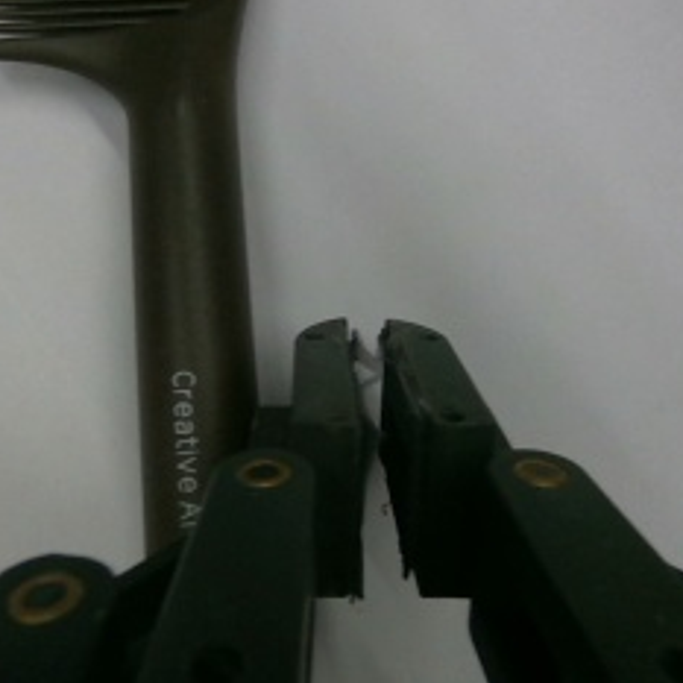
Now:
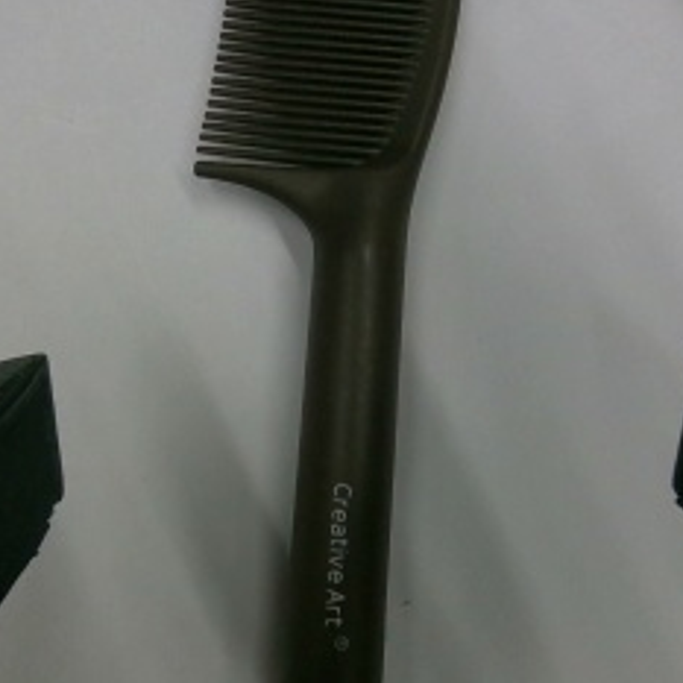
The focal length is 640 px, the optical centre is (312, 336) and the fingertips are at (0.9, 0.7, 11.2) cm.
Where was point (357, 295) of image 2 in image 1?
[177, 155]
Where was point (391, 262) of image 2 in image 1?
[213, 111]
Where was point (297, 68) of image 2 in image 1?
out of view
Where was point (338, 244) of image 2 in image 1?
[151, 105]
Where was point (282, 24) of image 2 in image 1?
out of view
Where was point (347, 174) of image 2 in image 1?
[153, 25]
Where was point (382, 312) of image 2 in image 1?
[210, 170]
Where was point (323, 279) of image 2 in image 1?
[140, 147]
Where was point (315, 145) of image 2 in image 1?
[113, 4]
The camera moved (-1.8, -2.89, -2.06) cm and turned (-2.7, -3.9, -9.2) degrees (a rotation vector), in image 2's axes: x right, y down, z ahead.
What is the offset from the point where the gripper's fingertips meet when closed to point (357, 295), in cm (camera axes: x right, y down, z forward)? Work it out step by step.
In image 1: (177, 155)
Lens distortion: small
With the camera's turn undone = (177, 155) rotated by (2.7, 3.9, 9.2) degrees = (253, 108)
Disparity in y = 108 - 295 = -187 px
Pixels from centre = 108 - 336 = -228 px
Depth = (focal length × move down - pixels from centre × move ahead) / disparity = (640 × (-2.89) - (-228) × (-2.06)) / (-187) = (-1849.6 - 469.68) / (-187) = -2319.28 / (-187) = 12.4 cm
Right of the camera = (x - centre x) × depth / focal length = (357 - 312) × 12.4 / 640 = 0.9 cm
Down from the camera = (y - centre y) × depth / focal length = (295 - 336) × 12.4 / 640 = -0.8 cm
From the fingertips = (right, down, depth) - fingertips = (0.9, -0.8, 12.4) - (0.9, 0.7, 11.2) = (0.0, -1.5, 1.2) cm
Between the fingers? no
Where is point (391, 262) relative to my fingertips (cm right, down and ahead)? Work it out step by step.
In image 1: (213, 111)
Lens distortion: small
With the camera's turn undone = (213, 111) rotated by (2.7, 3.9, 9.2) degrees = (296, 68)
Disparity in y = 68 - 262 = -194 px
Pixels from centre = 68 - 336 = -268 px
Depth = (focal length × move down - pixels from centre × move ahead) / disparity = (640 × (-2.89) - (-268) × (-2.06)) / (-194) = (-1849.6 - 552.08) / (-194) = -2401.68 / (-194) = 12.4 cm
Right of the camera = (x - centre x) × depth / focal length = (391 - 312) × 12.4 / 640 = 1.5 cm
Down from the camera = (y - centre y) × depth / focal length = (262 - 336) × 12.4 / 640 = -1.4 cm
From the fingertips = (right, down, depth) - fingertips = (1.5, -1.4, 12.4) - (0.9, 0.7, 11.2) = (0.6, -2.1, 1.2) cm
Between the fingers? no
